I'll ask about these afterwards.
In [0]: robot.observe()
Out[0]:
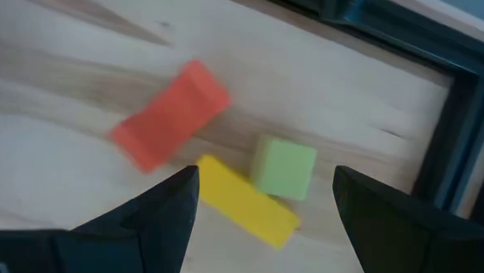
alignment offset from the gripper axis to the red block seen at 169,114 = 5.0 cm to the left; 1.5 cm up
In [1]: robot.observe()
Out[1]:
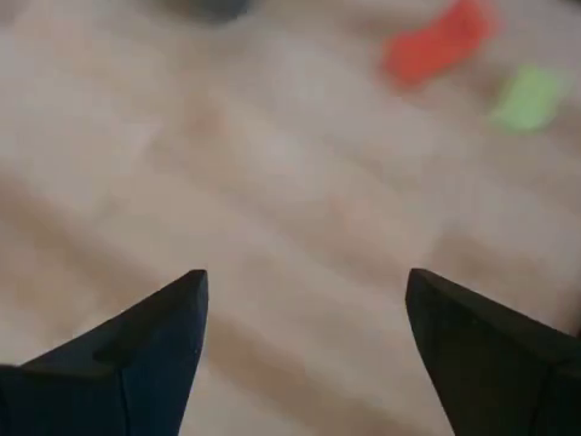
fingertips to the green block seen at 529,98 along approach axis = 18.7 cm
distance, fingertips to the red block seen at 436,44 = 23.1 cm
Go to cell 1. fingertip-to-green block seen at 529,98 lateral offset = 16.7 cm to the right
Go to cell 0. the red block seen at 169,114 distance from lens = 14.1 cm
